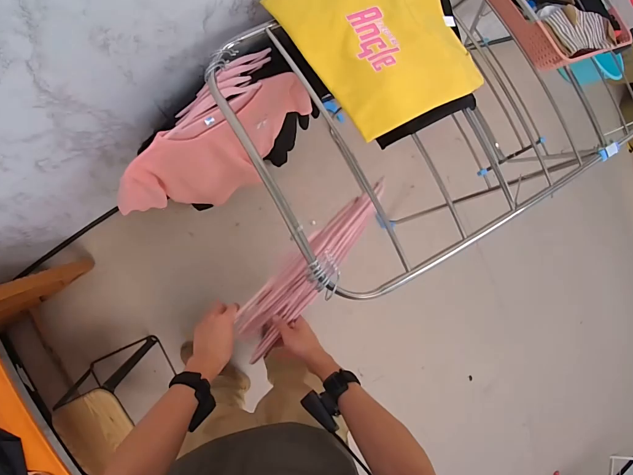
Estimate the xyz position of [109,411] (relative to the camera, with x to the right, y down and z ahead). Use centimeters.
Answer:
(-56.6, 47.5, 85.0)

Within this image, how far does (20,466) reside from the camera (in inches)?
20.95

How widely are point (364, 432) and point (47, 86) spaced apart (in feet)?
2.287

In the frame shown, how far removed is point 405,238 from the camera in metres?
1.386

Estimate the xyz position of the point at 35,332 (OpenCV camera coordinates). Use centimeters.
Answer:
(-98.4, 31.3, 103.2)

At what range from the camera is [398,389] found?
149.9 cm

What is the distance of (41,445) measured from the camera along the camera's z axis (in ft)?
1.818

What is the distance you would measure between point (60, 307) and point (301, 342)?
1.113m

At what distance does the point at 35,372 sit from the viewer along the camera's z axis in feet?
3.625

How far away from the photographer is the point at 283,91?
78.2 cm

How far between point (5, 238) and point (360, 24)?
40.82 inches

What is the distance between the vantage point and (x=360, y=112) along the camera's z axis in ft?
1.777

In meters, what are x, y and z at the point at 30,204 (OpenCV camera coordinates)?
(-0.711, -0.113, 0.758)

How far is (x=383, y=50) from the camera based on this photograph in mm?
529

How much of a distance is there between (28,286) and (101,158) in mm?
458

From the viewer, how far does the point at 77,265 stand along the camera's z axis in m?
1.162
